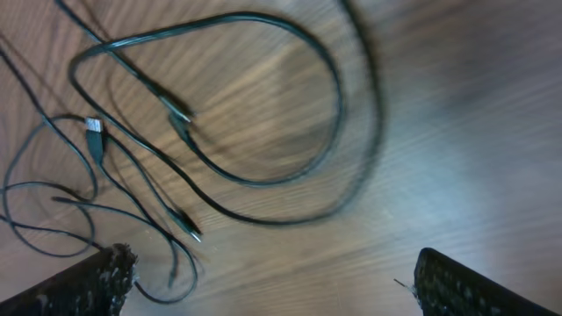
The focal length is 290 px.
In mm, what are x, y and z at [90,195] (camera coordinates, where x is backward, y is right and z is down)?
(-352, -234, 48)

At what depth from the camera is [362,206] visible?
0.718 ft

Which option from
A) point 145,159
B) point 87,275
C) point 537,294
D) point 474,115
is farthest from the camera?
point 145,159

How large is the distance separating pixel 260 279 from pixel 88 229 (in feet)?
0.886

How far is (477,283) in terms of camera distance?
0.227 feet

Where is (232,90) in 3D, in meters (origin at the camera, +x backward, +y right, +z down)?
(-0.203, -0.033, -0.047)

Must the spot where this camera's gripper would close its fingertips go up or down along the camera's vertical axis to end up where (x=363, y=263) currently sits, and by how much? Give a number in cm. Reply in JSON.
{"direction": "down", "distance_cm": 6.1}

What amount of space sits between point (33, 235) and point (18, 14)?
1.416 ft

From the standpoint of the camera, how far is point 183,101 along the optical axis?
22.2 centimetres

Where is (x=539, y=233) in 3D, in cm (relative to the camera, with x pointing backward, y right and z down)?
(-18.2, 16.8, 4.9)

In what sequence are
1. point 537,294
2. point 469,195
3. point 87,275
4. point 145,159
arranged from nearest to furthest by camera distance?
point 87,275 < point 469,195 < point 537,294 < point 145,159

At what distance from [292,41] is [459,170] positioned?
131mm

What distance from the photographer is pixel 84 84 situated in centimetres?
25.0

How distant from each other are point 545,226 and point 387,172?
3.98 inches

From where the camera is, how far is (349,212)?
0.743 feet

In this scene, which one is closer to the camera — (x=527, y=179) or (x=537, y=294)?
(x=527, y=179)

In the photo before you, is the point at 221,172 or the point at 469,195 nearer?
the point at 469,195

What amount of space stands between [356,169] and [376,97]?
5.5 centimetres

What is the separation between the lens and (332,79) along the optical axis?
174 mm

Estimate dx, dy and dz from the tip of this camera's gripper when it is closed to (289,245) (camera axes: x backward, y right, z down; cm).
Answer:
(-17.9, 1.1, 5.1)

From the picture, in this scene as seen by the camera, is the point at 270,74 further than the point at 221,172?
No

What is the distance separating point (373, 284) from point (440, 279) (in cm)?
20.5

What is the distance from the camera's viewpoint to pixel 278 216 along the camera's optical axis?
0.256m

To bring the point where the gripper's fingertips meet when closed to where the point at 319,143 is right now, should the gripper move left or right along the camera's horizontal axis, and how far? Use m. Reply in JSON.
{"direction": "right", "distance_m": 0.029}

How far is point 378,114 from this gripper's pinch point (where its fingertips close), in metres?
0.119

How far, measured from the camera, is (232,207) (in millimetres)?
272

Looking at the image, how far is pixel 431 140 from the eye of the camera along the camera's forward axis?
174mm
